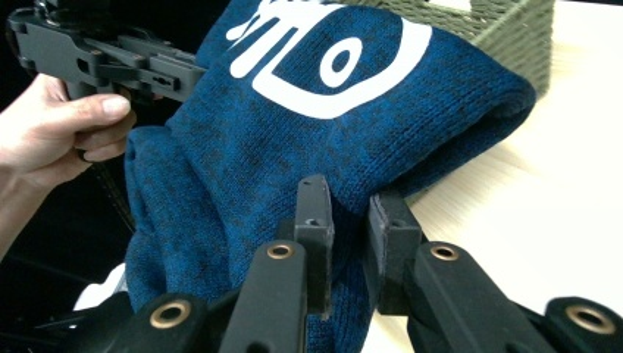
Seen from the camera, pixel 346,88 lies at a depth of 10 cm.
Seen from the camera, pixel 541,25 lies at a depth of 28 cm.
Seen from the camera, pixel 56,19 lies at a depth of 21 cm.
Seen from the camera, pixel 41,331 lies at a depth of 117 cm.
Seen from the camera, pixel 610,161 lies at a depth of 27 cm.
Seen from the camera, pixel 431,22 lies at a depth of 42 cm.
